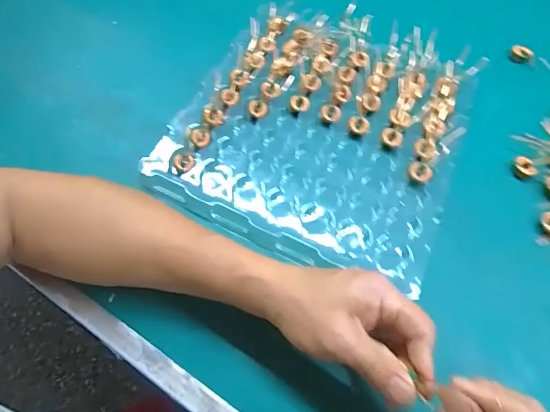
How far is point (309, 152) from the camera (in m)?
0.416
